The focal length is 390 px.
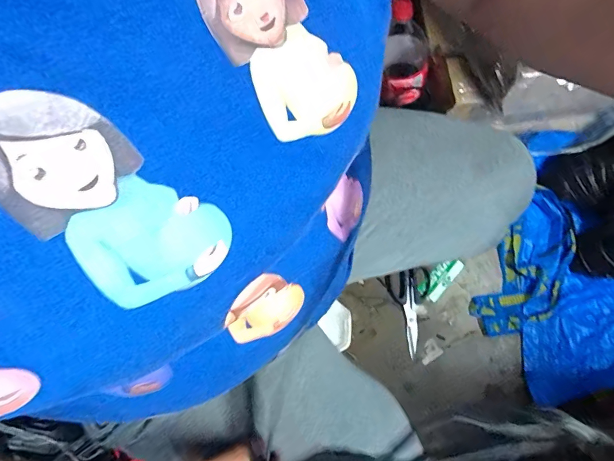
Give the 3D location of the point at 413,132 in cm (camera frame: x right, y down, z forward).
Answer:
(11.7, -10.6, 41.2)

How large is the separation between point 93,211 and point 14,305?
1.55 inches

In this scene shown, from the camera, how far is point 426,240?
421mm

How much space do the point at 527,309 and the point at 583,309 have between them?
10.7cm

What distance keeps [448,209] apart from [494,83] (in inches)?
11.75

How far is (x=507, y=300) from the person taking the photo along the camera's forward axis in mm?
732

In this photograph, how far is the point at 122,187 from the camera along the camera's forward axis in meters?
0.15

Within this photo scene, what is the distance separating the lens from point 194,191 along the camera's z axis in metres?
0.17

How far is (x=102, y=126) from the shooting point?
142mm

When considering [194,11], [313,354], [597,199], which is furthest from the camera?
[597,199]

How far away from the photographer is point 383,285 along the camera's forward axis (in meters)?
0.77

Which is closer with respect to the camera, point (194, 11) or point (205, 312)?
point (194, 11)

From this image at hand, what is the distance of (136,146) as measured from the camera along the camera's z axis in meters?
0.15

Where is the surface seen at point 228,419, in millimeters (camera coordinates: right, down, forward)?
(-66, 163, 342)

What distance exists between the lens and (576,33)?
8.46 inches

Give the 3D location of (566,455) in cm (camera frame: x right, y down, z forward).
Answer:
(44.0, 38.2, 61.9)

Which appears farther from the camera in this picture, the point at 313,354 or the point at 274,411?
the point at 313,354

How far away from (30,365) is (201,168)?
98mm

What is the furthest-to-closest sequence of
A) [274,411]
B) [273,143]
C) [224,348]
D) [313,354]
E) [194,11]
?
[313,354] → [274,411] → [224,348] → [273,143] → [194,11]

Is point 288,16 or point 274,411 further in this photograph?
point 274,411

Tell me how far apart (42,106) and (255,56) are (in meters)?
0.08

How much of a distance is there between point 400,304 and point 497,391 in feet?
0.79

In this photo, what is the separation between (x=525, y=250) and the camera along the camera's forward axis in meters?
0.75
